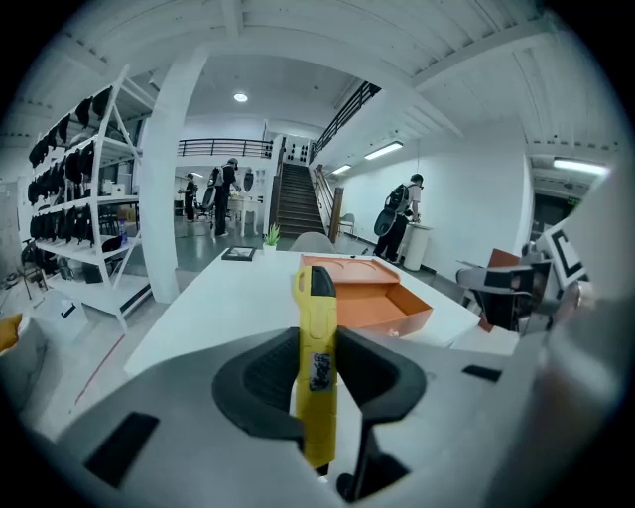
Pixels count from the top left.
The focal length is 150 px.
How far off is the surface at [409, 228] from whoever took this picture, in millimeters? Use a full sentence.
The z-distance from the camera to the surface at [409, 228] is 2655 millimeters.
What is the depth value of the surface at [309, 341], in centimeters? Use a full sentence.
The surface at [309, 341] sits 9.5 centimeters from the camera.
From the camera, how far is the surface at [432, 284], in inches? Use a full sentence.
Relative to the camera, the surface at [432, 284] sits at a depth of 85.3 inches.
